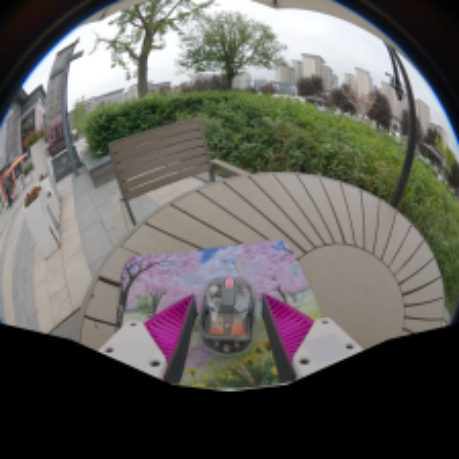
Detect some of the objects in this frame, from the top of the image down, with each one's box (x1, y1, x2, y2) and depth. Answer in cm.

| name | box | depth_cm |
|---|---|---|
| brown slatted chair | [109, 119, 246, 225] | 74.2 |
| floral mouse pad | [119, 240, 322, 389] | 23.4 |

